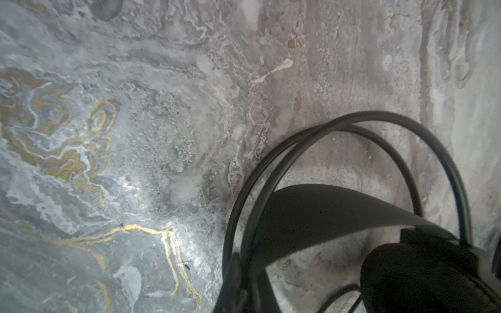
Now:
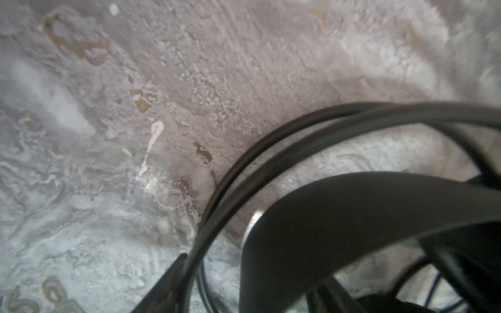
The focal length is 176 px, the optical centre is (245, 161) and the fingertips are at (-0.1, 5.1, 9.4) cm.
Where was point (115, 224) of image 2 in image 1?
[209, 101]
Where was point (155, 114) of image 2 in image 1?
[293, 55]
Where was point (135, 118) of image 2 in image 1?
[282, 46]
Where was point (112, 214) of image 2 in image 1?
[215, 92]
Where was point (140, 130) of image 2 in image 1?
[279, 55]
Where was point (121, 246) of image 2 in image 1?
[197, 122]
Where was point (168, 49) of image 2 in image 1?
[324, 30]
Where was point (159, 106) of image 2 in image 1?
[298, 52]
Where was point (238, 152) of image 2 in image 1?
[313, 119]
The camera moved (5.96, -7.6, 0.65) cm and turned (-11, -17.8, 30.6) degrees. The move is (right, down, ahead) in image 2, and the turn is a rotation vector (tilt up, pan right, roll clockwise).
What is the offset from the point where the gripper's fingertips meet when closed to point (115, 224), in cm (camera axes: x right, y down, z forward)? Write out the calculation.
Match in image 1: (209, 101)
Lens distortion: small
Corrected for the turn = (209, 101) rotated by (11, 17.8, -30.6) degrees = (226, 79)
Disparity in y = 79 − 224 = -145 px
Pixels from centre = 79 − 161 = -82 px
Depth = (focal length × move down − pixels from centre × move ahead) / disparity = (176 × (-7.6) − (-82) × 0.65) / (-145) = (-1337.6 − (-53.3)) / (-145) = -1284.3 / (-145) = 8.9 cm
Right of the camera ≈ -6.6 cm
Down from the camera ≈ 3.0 cm
Offset = (right, down, depth) − fingertips = (-6.6, 3.0, 8.9) − (-0.1, 5.1, 9.4) = (-6.5, -2.1, -0.5) cm
Between the fingers? no
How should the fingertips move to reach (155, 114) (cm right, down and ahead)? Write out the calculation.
Match in image 1: (293, 55)
Lens distortion: small
Corrected for the turn = (293, 55) rotated by (11, 17.8, -30.6) degrees = (278, -40)
Disparity in y = -40 − 114 = -154 px
Pixels from centre = -40 − 161 = -201 px
Depth = (focal length × move down − pixels from centre × move ahead) / disparity = (176 × (-7.6) − (-201) × 0.65) / (-154) = (-1337.6 − (-130.65)) / (-154) = -1206.95 / (-154) = 7.8 cm
Right of the camera ≈ -4.0 cm
Down from the camera ≈ -1.9 cm
Offset = (right, down, depth) − fingertips = (-4.0, -1.9, 7.8) − (-0.1, 5.1, 9.4) = (-3.9, -7.0, -1.6) cm
Between the fingers? no
